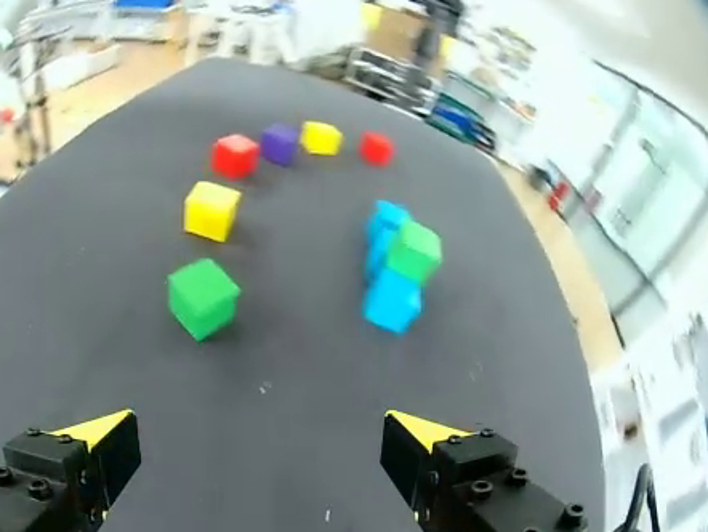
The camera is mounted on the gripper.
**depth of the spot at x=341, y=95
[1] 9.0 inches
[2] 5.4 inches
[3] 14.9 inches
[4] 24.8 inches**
4

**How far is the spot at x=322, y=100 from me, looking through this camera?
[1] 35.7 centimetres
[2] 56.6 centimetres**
2

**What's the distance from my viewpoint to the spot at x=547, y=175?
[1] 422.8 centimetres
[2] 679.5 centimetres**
1

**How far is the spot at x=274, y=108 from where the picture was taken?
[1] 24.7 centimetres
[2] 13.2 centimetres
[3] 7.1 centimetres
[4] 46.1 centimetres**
4

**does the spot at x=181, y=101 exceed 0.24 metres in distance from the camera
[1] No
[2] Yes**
2

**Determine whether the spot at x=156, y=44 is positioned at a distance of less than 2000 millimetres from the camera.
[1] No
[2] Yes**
1

